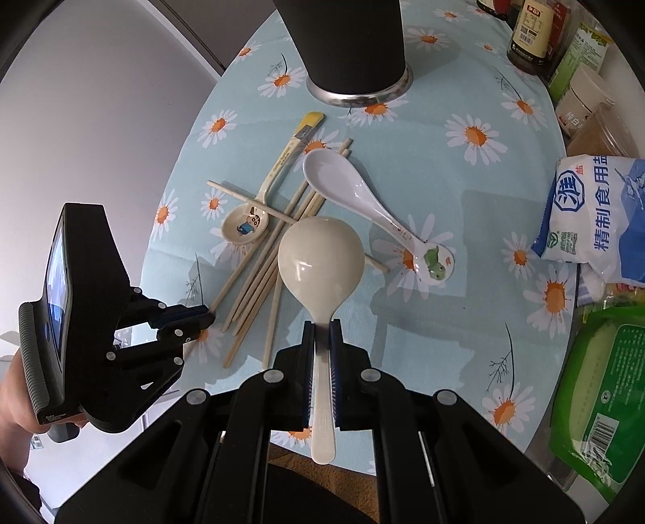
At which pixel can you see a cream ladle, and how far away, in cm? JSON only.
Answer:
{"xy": [321, 256], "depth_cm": 11.1}

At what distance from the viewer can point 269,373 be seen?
7.8cm

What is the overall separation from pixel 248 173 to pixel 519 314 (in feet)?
0.915

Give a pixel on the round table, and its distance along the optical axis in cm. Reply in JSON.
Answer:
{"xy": [443, 343], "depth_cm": 16.3}

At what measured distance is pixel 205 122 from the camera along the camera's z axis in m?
0.270

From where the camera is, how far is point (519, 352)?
0.141 m

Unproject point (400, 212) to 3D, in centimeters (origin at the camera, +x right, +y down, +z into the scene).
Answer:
(6.3, -4.4, 18.6)

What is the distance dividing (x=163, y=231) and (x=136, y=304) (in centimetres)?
13.2

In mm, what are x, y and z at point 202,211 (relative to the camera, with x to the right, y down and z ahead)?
(-127, -60, 243)

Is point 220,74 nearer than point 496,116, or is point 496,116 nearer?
point 496,116

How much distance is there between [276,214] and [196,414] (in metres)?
0.174

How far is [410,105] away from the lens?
0.638ft

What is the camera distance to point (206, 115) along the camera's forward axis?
27.3 cm

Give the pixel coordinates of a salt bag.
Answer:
(596, 210)

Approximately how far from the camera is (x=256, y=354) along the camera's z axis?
0.664 ft

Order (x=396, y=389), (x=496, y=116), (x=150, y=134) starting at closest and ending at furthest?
(x=396, y=389) < (x=496, y=116) < (x=150, y=134)

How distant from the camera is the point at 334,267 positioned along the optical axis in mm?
111

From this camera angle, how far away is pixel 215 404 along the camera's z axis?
0.217 feet

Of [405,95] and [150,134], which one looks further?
[150,134]

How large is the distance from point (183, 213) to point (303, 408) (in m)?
0.262

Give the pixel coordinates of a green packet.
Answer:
(605, 382)
